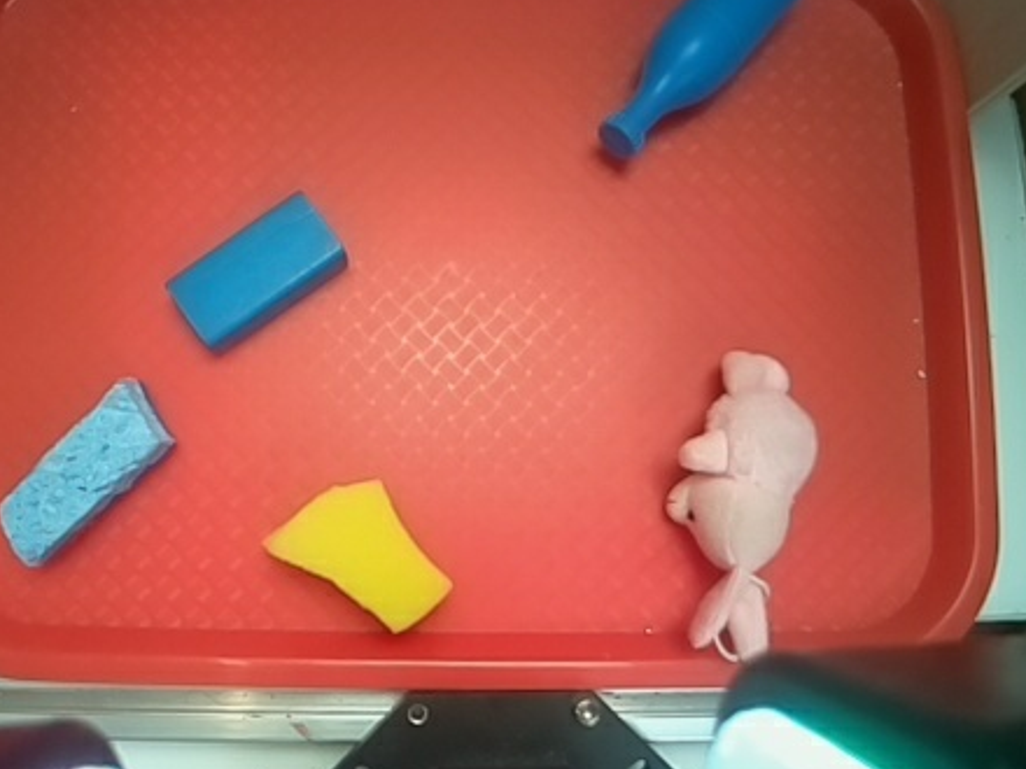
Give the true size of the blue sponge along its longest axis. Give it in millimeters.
I'd guess 71 mm.

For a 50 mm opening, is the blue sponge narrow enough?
yes

